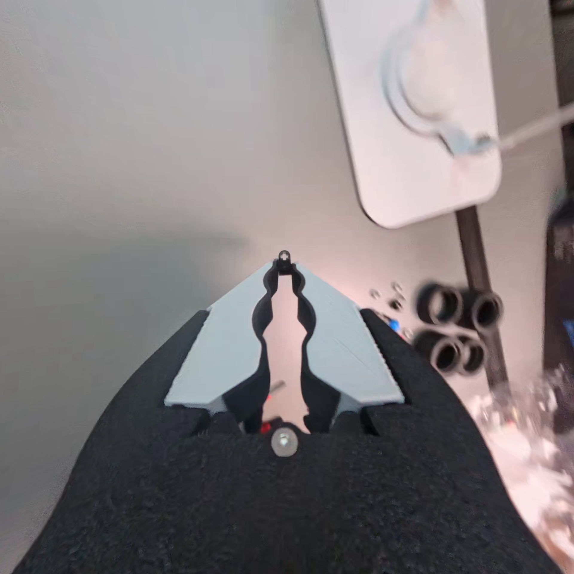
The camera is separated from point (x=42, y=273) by 145 millimeters.
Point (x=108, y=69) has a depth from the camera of 147 millimeters.
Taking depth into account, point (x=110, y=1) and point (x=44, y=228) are 141 millimeters apart.
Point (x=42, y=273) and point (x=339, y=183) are 213 millimeters apart.
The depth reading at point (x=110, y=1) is 144 millimeters.
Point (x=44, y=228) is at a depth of 143 millimeters.
